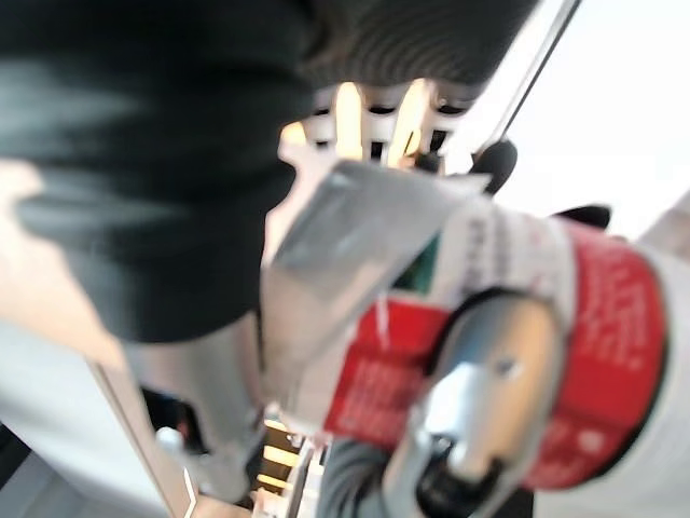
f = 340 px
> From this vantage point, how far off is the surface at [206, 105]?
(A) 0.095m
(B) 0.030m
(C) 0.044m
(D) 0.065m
(C)
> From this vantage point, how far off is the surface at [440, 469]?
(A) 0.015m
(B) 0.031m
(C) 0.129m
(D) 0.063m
(D)
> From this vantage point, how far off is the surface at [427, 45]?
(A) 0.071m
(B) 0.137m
(A)
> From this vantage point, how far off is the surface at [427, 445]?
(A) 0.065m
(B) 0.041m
(A)
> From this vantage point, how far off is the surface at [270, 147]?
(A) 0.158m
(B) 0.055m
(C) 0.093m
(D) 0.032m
(B)
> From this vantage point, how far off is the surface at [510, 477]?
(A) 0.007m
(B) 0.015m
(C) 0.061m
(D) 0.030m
(C)
